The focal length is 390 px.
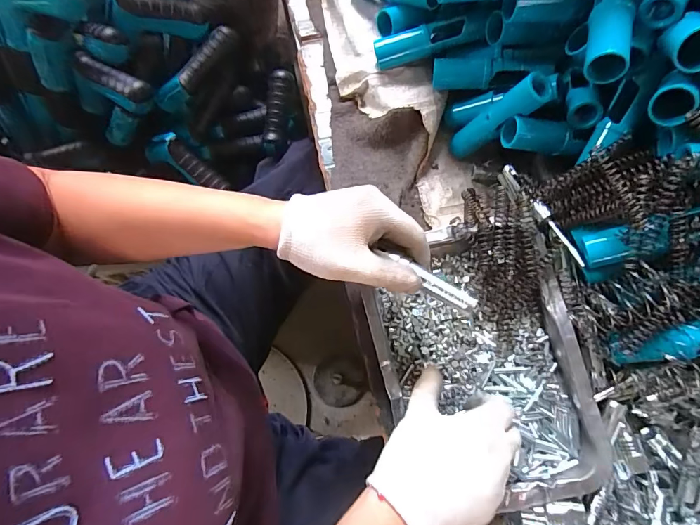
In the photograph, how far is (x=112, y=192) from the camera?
0.34 metres

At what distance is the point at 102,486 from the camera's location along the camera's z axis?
9.29 inches

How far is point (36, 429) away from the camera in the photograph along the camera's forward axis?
22.0 centimetres

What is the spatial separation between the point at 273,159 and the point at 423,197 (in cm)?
25.4

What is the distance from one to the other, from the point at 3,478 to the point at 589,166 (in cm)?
45.1

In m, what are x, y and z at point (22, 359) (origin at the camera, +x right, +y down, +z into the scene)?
(-0.180, 0.053, 0.219)

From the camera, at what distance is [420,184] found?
438 millimetres

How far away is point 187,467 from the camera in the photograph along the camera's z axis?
0.28 metres

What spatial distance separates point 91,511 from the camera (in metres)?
0.23

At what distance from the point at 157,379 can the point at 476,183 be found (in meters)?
0.36

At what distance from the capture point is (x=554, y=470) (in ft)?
1.15

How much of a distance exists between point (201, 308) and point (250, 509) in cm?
24.9

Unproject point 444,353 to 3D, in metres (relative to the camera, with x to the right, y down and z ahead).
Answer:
(0.094, 0.090, 0.382)

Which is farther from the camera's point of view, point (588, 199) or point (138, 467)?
point (588, 199)

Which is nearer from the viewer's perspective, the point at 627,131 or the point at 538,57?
the point at 627,131

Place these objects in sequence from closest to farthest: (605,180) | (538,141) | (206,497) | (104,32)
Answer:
(206,497)
(605,180)
(538,141)
(104,32)

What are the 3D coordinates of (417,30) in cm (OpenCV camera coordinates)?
(7.2, -24.5, 41.1)

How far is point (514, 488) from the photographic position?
342 millimetres

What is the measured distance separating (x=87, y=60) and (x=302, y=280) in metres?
0.40

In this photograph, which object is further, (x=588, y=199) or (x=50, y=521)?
(x=588, y=199)

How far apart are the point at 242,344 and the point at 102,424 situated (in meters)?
0.31

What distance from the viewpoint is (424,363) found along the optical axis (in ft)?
1.25

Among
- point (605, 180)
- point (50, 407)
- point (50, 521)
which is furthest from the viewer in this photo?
point (605, 180)
